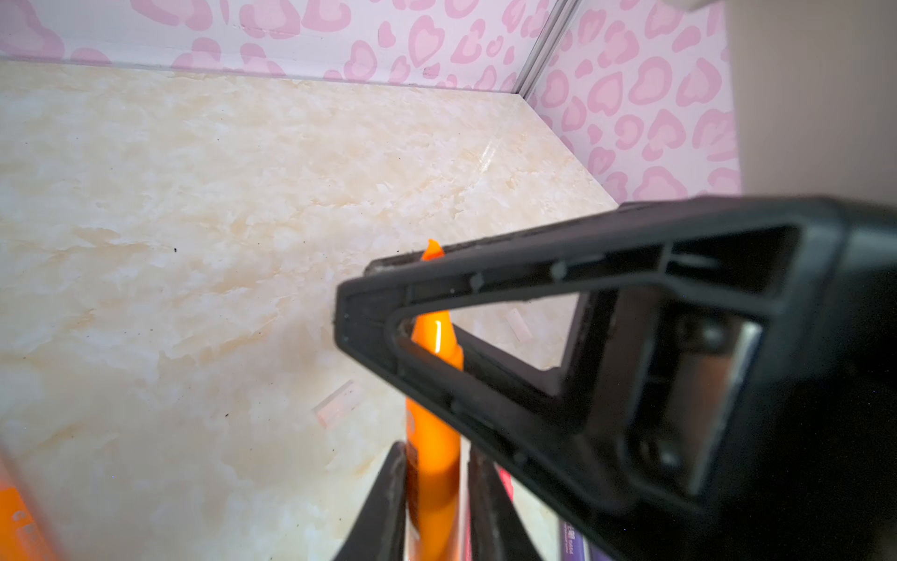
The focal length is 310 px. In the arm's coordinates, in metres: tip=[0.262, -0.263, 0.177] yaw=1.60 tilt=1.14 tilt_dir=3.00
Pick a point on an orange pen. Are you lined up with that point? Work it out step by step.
Orange pen: pixel (433, 466)
Where the gripper would land if lowered vertically: (434, 461)
Error right in the image ≈ -0.003 m
Error up in the image ≈ -0.003 m
Image right, in the arm's axes = (cos(yaw), sin(yaw)) = (cos(1.60), sin(1.60)) = (-0.029, 1.000)
Image up, in the arm's axes = (-sin(yaw), cos(yaw)) = (-1.000, -0.029)
Move = error right × image right + error up × image up = -0.003 × (-0.029, 1.000) + (-0.003) × (-1.000, -0.029) = (0.003, -0.003) m
Goal = tip + move = (0.262, -0.263) + (0.003, -0.003) = (0.265, -0.266) m
Distance to move = √(0.003² + (-0.003)²) = 0.004 m
Lined up (within 0.02 m)? 0.004 < 0.02, so yes
